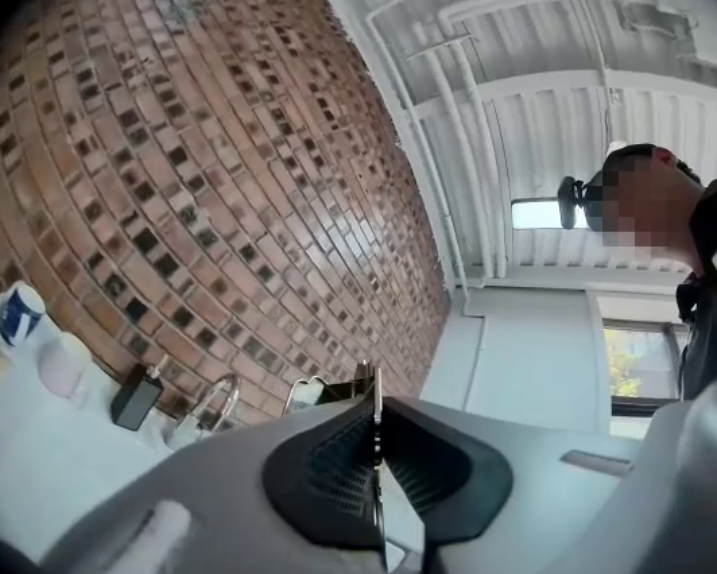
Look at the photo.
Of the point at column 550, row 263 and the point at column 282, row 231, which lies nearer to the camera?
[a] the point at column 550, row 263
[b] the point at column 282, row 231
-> [b] the point at column 282, row 231
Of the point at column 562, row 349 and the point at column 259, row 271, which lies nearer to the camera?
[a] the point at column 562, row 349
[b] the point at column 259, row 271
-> [b] the point at column 259, row 271
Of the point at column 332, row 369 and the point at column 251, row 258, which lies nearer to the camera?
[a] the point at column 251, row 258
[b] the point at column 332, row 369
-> [a] the point at column 251, row 258
